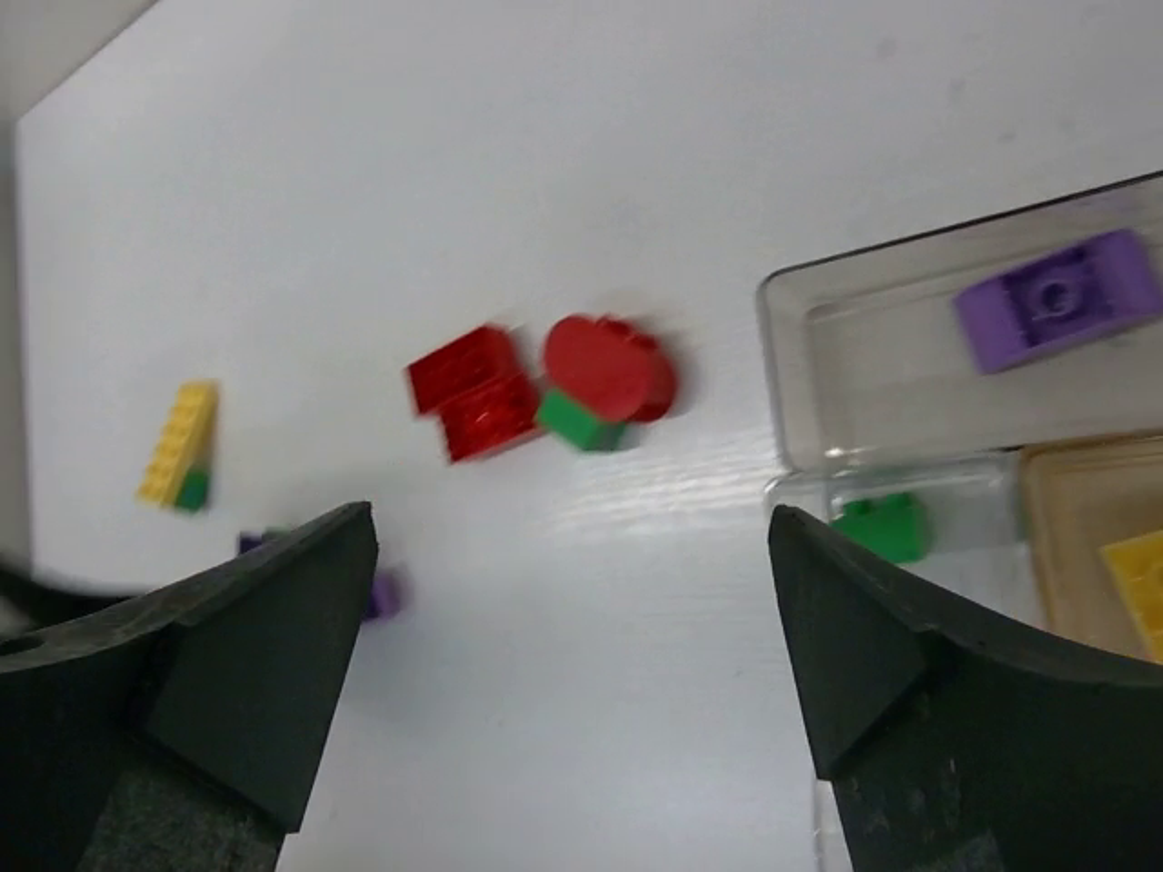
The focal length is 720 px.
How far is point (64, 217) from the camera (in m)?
0.666
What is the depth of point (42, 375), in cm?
67.7
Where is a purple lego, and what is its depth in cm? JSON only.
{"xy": [1087, 291], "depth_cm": 24.6}
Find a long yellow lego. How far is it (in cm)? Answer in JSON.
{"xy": [184, 444], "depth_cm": 52.0}
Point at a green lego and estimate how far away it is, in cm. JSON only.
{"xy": [558, 413], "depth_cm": 34.3}
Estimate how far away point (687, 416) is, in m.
0.344
